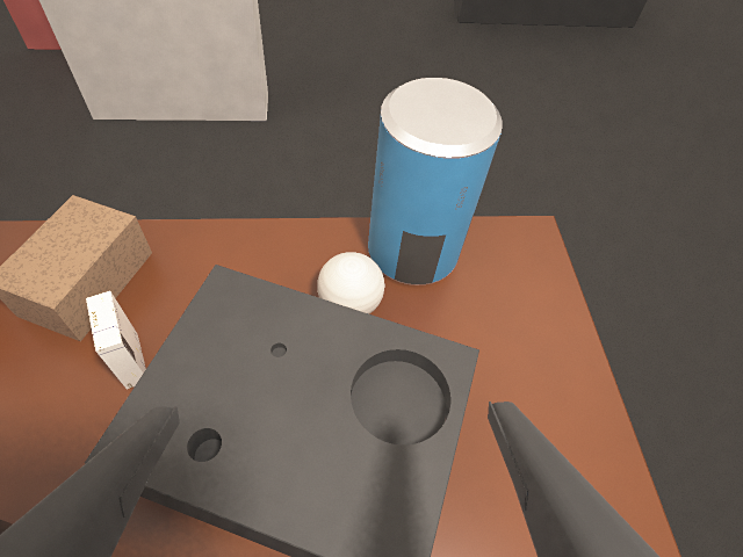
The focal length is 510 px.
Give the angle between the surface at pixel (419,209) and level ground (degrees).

90°.

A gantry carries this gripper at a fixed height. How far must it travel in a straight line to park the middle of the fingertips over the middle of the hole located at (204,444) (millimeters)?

63 mm.

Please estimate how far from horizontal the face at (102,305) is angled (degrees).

0°.

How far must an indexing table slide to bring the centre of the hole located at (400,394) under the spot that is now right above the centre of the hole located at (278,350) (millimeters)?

68 mm.

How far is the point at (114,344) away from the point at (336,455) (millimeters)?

127 mm.

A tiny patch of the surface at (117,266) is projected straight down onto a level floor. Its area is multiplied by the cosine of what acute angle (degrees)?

90°.

